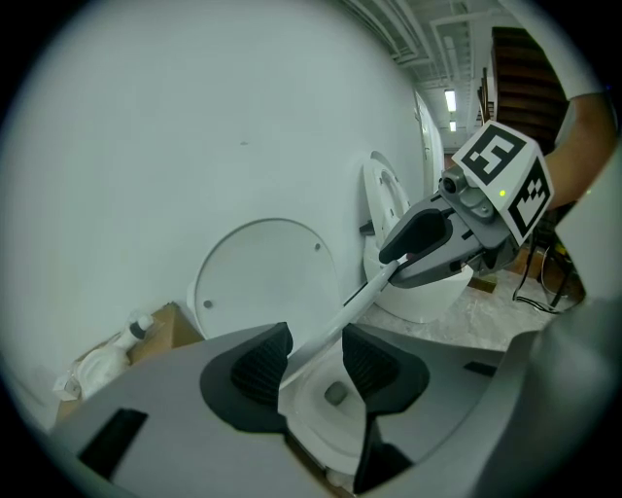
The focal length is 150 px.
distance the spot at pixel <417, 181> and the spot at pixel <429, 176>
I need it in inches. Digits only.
43.9
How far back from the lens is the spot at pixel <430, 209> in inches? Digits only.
5.9
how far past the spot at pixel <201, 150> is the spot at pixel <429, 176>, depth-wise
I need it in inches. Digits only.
77.6
